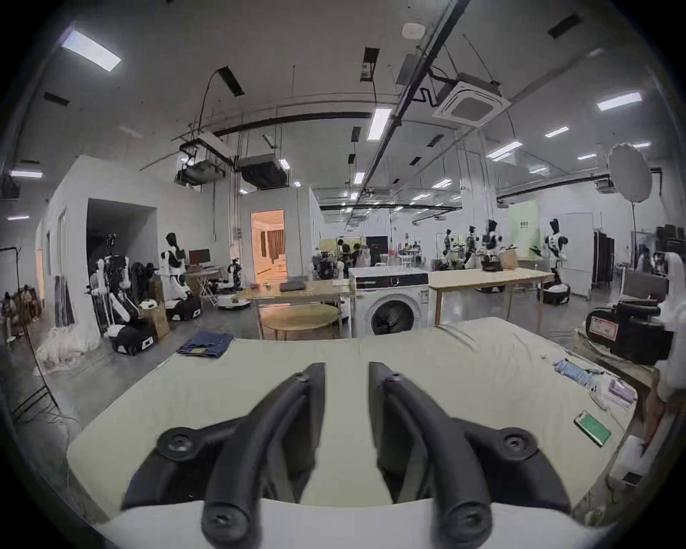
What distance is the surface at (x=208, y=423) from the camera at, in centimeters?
Approximately 42.3 cm.

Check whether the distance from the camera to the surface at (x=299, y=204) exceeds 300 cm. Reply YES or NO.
YES

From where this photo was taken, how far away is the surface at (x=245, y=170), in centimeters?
Approximately 460.6 cm.

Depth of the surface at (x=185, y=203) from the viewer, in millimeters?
About 4191 mm from the camera.

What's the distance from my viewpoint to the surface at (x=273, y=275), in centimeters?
The surface at (x=273, y=275) sits about 663.1 cm away.

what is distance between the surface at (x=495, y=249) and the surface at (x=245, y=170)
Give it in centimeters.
Roughly 640.6 cm in a straight line.

